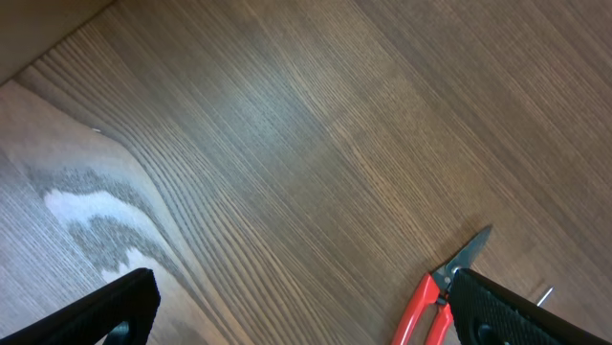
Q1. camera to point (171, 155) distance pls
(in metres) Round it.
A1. 0.32 m

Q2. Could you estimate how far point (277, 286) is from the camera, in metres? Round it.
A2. 0.32 m

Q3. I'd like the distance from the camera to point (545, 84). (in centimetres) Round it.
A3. 33 cm

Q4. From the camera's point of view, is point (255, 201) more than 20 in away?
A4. No

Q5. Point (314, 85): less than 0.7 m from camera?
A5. Yes

